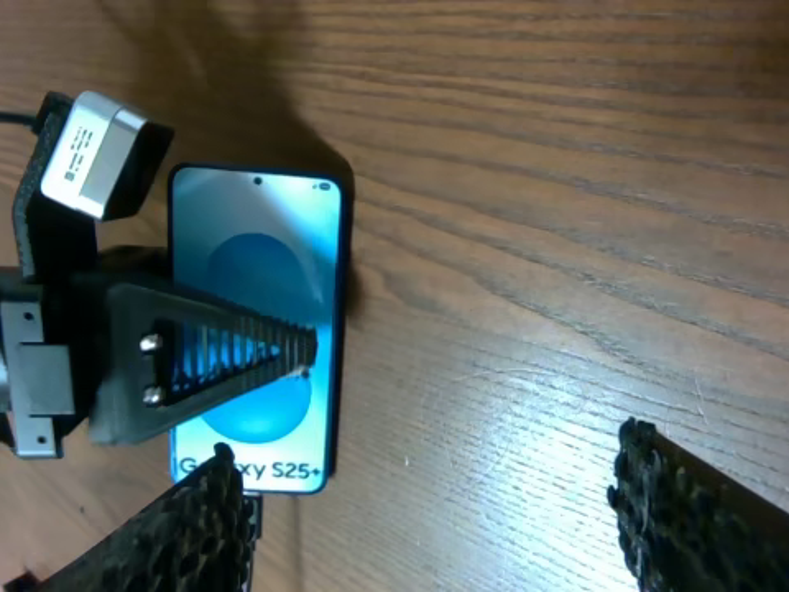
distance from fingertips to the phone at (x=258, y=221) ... 16.5 centimeters
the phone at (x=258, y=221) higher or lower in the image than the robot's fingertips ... higher
